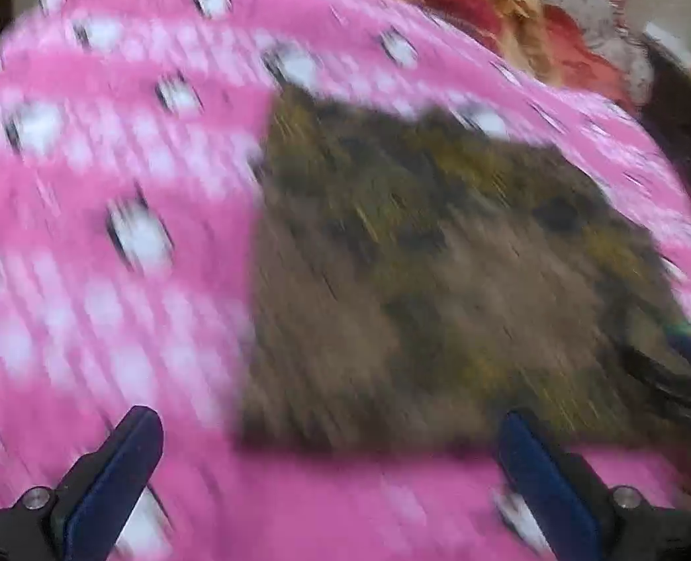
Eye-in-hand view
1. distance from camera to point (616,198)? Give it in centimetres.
42.7 cm
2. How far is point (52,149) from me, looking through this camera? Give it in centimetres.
20.5 cm
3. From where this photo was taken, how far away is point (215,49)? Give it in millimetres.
311 mm
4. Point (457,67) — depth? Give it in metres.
0.375 m
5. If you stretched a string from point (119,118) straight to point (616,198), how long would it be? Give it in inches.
21.2 in
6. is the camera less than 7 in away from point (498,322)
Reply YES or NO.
NO
